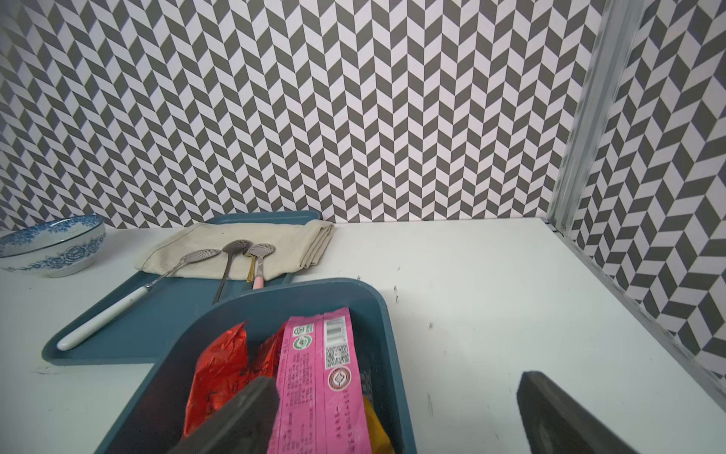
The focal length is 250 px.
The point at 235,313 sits 0.231 m from the camera.
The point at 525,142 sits 0.436 m from the camera.
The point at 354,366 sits 0.187 m from the camera.
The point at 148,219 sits 0.538 m from the camera.
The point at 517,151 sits 0.443 m from the camera.
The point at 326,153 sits 0.458 m from the camera.
